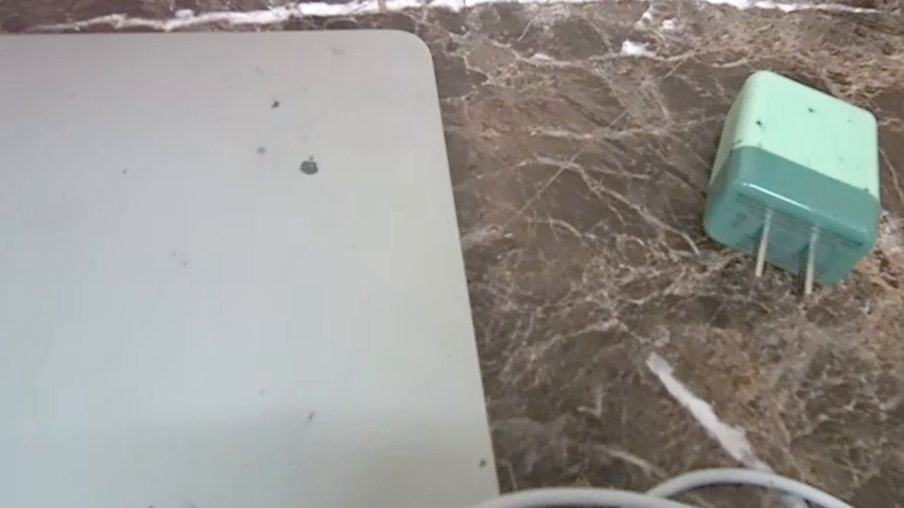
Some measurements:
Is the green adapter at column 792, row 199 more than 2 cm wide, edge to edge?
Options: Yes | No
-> Yes
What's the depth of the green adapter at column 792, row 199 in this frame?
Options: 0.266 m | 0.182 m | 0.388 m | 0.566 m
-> 0.182 m
